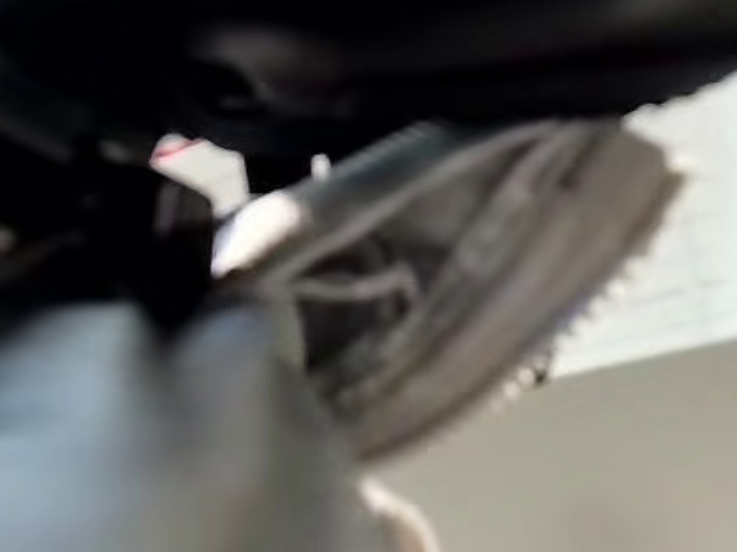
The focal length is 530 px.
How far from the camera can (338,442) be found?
76 millimetres

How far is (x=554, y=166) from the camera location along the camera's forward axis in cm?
7.1

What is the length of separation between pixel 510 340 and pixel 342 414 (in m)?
0.03

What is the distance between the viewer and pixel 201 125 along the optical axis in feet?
0.22

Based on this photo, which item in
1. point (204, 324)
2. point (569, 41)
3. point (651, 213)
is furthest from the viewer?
point (651, 213)

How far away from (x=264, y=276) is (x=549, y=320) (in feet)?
0.14

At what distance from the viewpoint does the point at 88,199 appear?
74 mm

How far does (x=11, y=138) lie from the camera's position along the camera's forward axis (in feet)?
0.22

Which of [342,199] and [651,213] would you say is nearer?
[342,199]

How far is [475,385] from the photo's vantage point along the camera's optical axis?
81 millimetres

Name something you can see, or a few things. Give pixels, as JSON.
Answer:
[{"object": "grey hanger", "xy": [518, 269]}]

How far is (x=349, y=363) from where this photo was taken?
8.2cm

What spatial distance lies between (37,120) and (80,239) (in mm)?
15

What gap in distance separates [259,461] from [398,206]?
1.42 inches

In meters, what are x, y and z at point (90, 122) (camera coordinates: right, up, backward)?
(-0.034, 0.019, -0.071)

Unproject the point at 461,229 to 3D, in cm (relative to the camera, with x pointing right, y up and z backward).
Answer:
(1.3, 0.7, -7.5)

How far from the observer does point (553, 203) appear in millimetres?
75

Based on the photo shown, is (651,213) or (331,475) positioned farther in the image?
(651,213)
